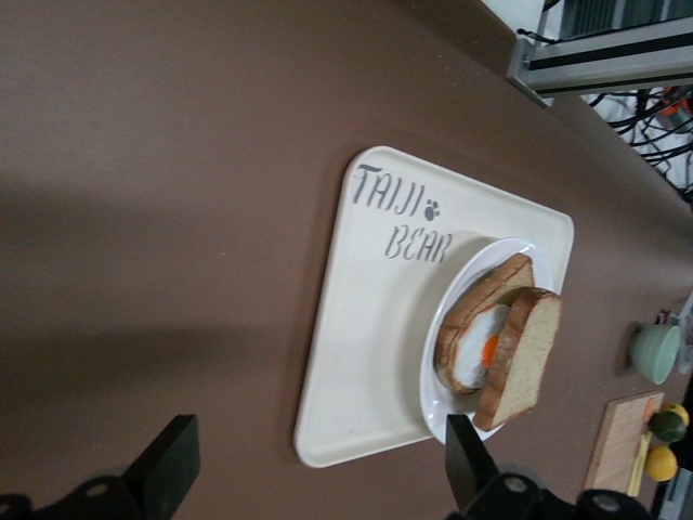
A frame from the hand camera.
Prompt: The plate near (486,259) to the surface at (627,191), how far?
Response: 397 millimeters.

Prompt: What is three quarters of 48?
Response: 36

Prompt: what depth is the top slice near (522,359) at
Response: 412 millimeters.

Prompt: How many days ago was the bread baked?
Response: I can't tell from the photo when the bread was baked.

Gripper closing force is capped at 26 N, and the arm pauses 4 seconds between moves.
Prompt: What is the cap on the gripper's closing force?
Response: 26 N

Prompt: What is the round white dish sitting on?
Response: The round white dish is on the cream tray with lettering.

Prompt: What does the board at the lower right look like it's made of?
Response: Light-coloured wood

